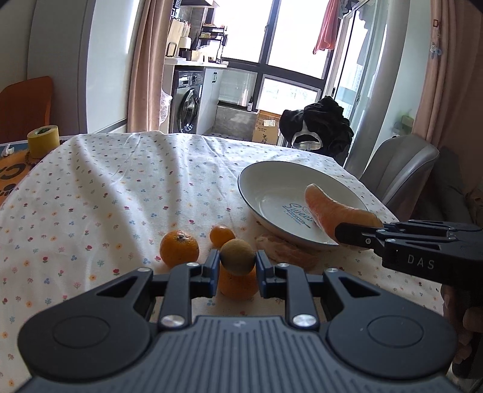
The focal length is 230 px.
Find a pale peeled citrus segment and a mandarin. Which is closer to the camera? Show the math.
Pale peeled citrus segment: pixel (287, 252), depth ≈ 22.8 cm
Mandarin: pixel (179, 248), depth ≈ 20.1 cm
Comparison: 20.1 < 22.8
Answer: mandarin
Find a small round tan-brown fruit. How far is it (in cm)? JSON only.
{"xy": [237, 256], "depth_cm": 13.8}
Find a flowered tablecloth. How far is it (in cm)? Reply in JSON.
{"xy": [106, 187], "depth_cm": 27.3}
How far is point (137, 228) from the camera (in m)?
0.233
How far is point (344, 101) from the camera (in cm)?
172.8
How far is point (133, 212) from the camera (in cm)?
25.5
